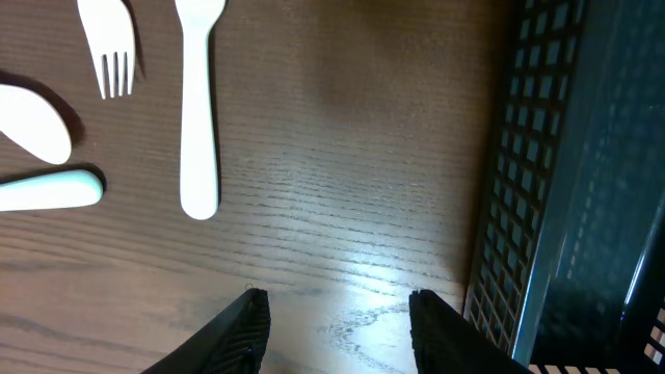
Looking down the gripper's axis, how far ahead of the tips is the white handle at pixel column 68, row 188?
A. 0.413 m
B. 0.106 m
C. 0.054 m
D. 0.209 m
B
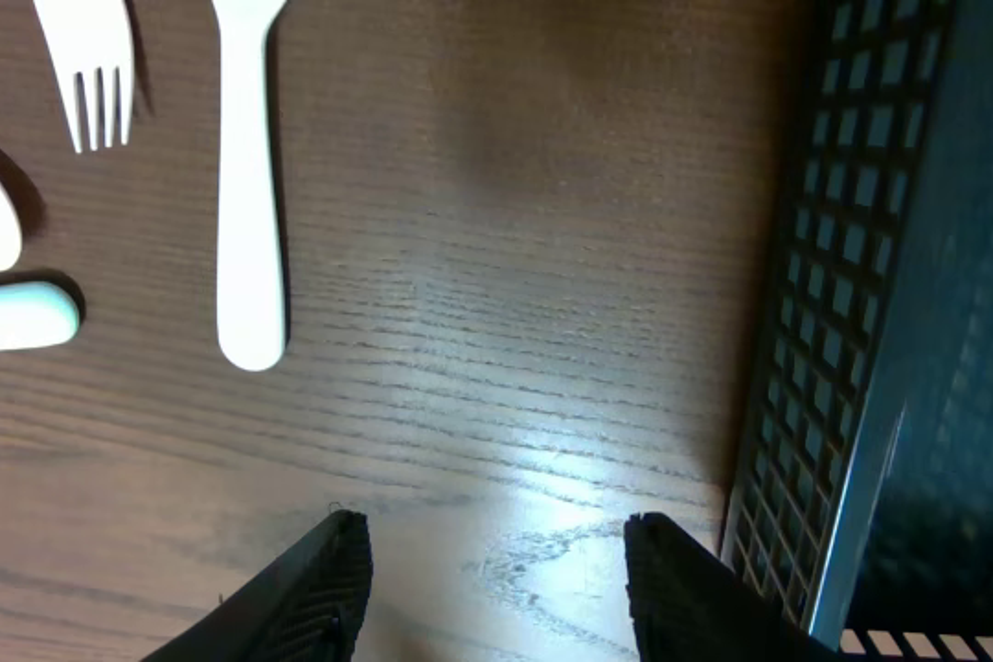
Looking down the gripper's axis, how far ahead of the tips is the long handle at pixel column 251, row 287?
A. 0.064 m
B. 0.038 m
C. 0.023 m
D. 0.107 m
D
